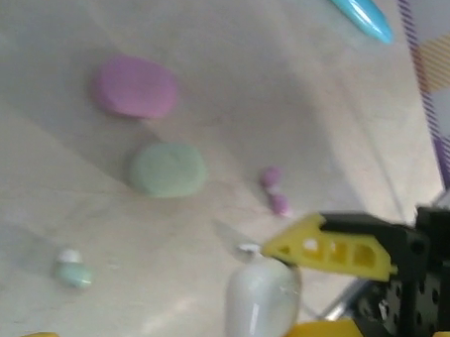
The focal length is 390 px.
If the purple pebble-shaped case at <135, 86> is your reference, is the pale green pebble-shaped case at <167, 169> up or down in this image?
down

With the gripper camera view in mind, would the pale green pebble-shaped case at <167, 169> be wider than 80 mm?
no

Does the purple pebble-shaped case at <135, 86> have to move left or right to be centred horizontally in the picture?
right

